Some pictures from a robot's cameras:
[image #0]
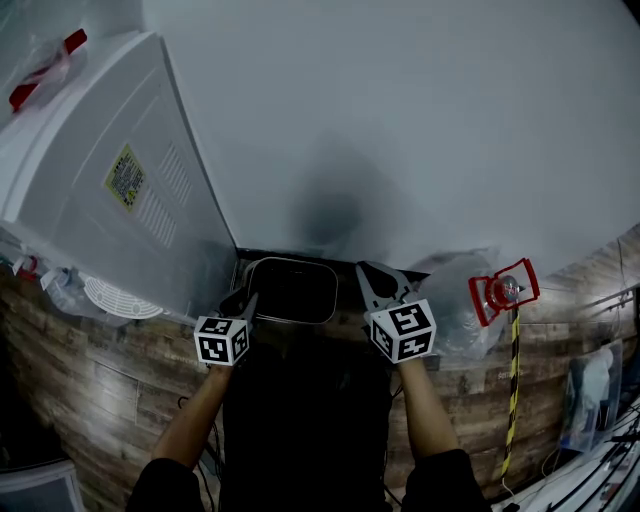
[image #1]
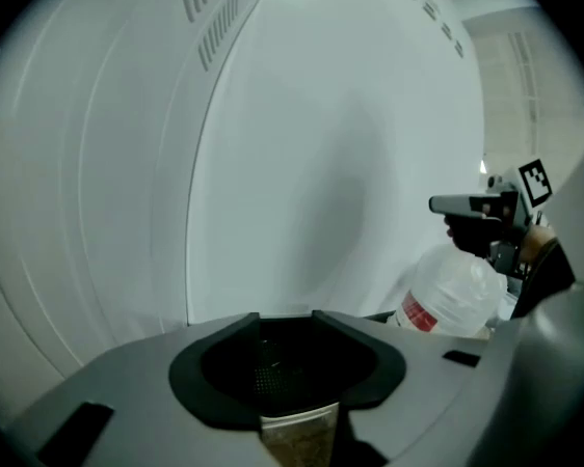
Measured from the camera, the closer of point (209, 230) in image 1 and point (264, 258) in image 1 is point (209, 230) in image 1.
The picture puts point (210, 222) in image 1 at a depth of 232 millimeters.
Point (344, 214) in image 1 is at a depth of 305 millimeters.
